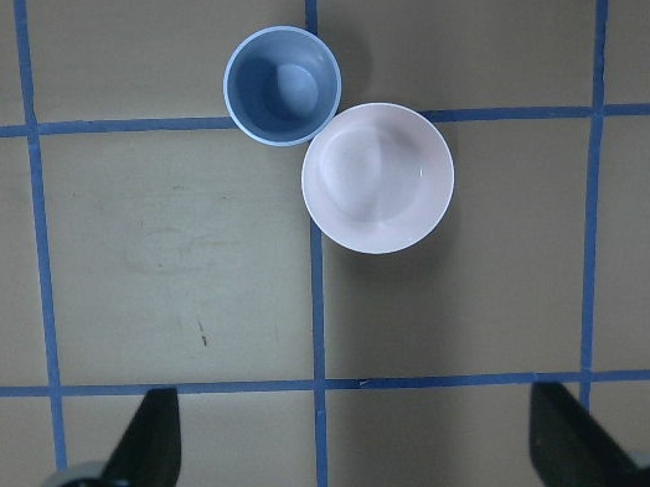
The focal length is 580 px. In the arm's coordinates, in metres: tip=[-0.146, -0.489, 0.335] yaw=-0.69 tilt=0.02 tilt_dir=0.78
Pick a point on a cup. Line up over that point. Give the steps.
Cup: pixel (282, 81)
Going straight down, the gripper lands at: (323, 230)
Offset right in the picture ≈ -0.032 m
Offset up in the picture ≈ 0.122 m
Picture right, in the arm's axes = (cos(yaw), sin(yaw)) = (cos(-0.69), sin(-0.69)) = (0.771, -0.637)
Picture up, in the arm's axes = (-sin(yaw), cos(yaw)) = (0.637, 0.771)
Move = offset right * picture right + offset up * picture up = -0.032 * (0.771, -0.637) + 0.122 * (0.637, 0.771) = (0.053, 0.114) m
New position = tip + move = (-0.146, -0.489) + (0.053, 0.114) = (-0.093, -0.375) m
Length of the move = sqrt(0.053^2 + 0.114^2) = 0.126 m
Lined up before moving (within 0.02 m)? 0.126 >= 0.02, so no
